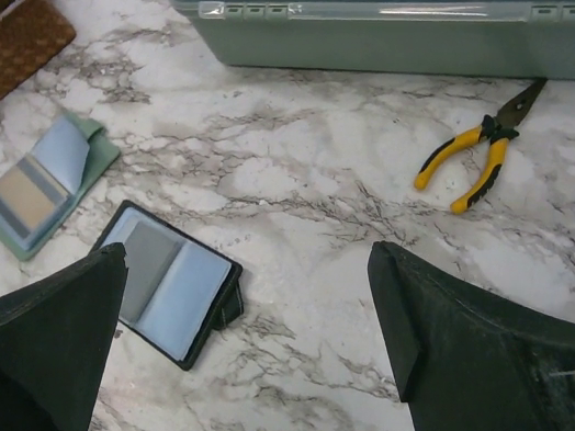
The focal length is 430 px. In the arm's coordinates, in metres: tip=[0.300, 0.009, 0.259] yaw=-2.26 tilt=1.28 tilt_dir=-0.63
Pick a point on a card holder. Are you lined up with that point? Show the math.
Card holder: at (181, 292)
Where the gripper would land if lowered vertically: (320, 328)
Offset right in the image ≈ -0.125 m
Offset up in the image ≈ 0.034 m
Image right, in the arm's axes = (cos(yaw), sin(yaw)) = (cos(-2.26), sin(-2.26)) = (-0.636, -0.772)
Image up, in the arm's axes = (-sin(yaw), cos(yaw)) = (0.772, -0.636)
Move = offset right × image right + offset up × image up = -0.125 × (-0.636, -0.772) + 0.034 × (0.772, -0.636) = (0.106, 0.075) m
Target = tip + move = (0.300, 0.009) + (0.106, 0.075) = (0.406, 0.084) m
Distance to move = √(0.106² + 0.075²) = 0.130 m
Lined up (within 0.02 m)? 0.130 ≥ 0.02, so no
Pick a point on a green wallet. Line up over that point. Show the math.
Green wallet: at (27, 204)
Where the gripper would land if lowered vertically: (320, 328)
Offset right in the image ≈ -0.311 m
Offset up in the image ≈ 0.138 m
Image right, in the arm's axes = (cos(yaw), sin(yaw)) = (cos(-2.26), sin(-2.26)) = (-0.636, -0.772)
Image up, in the arm's axes = (-sin(yaw), cos(yaw)) = (0.772, -0.636)
Move = offset right × image right + offset up × image up = -0.311 × (-0.636, -0.772) + 0.138 × (0.772, -0.636) = (0.304, 0.152) m
Target = tip + move = (0.300, 0.009) + (0.304, 0.152) = (0.604, 0.161) m
Distance to move = √(0.304² + 0.152²) = 0.340 m
Lined up already (within 0.02 m)? 0.340 ≥ 0.02, so no
